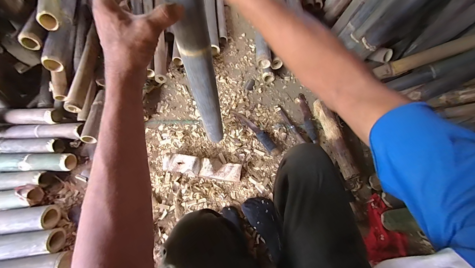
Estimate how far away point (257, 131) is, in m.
0.857
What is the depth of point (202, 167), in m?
0.756
